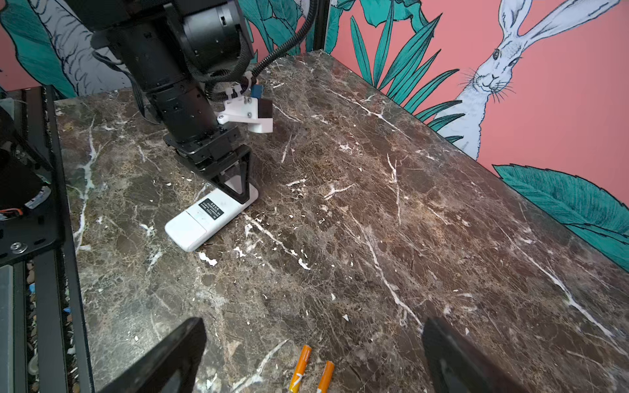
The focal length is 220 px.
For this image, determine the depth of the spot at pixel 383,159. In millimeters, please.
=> Roughly 468 millimeters
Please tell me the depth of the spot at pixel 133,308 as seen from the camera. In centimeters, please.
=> Roughly 26.5 centimeters
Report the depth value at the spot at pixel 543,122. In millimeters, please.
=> Roughly 420 millimeters
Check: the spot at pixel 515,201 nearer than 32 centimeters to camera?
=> No
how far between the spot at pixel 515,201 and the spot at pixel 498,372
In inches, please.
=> Roughly 20.6 inches
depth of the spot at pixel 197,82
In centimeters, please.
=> Roughly 24.1 centimeters
